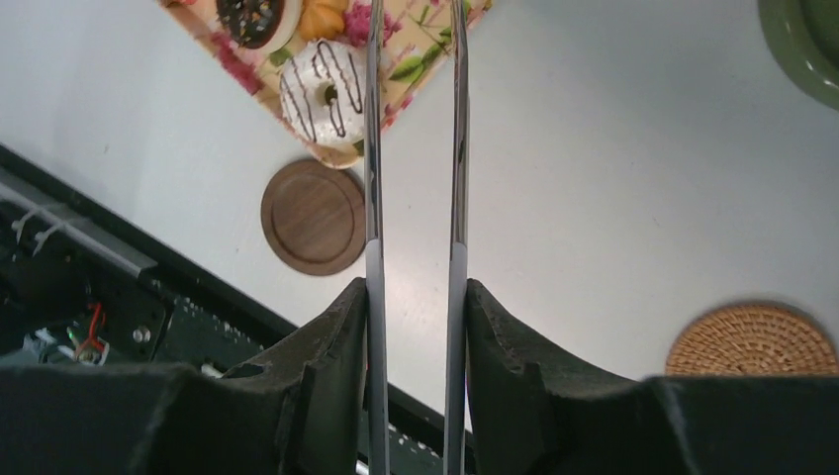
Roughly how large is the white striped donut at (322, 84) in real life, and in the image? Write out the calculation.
Actual size ~ 6.7 cm
Edges: (323, 40), (323, 146)
Size in pixels = 146 - 40 = 106 px
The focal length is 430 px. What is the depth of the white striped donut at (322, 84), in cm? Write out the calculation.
Depth = focal length * actual size / size in pixels = 430 * 6.7 / 106 = 27.2 cm
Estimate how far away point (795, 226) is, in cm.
26.0
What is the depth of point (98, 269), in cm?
37.6
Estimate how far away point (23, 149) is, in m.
0.379
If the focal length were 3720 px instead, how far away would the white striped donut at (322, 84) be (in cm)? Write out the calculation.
Depth = focal length * actual size / size in pixels = 3720 * 6.7 / 106 = 235.1 cm
